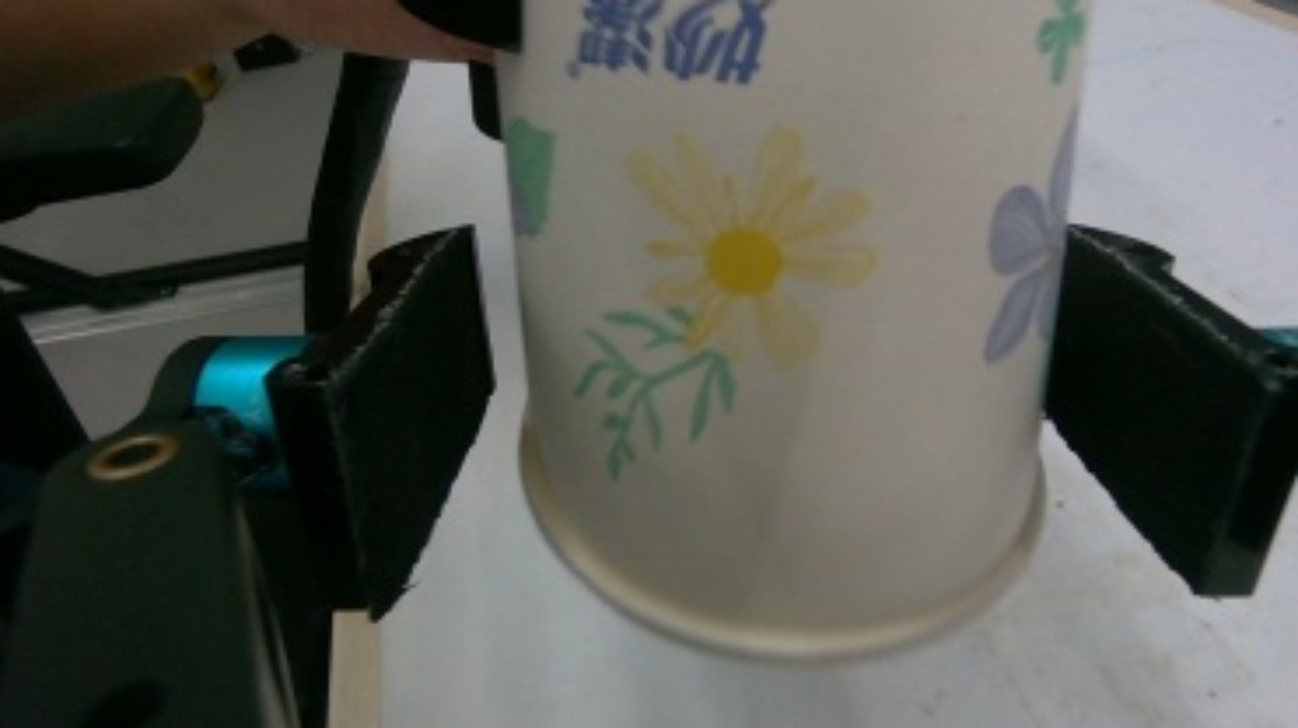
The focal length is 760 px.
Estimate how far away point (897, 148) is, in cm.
6.8
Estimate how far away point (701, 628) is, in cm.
8.4
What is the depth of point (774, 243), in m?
0.07
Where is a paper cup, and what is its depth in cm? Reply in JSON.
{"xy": [788, 85], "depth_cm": 6.6}
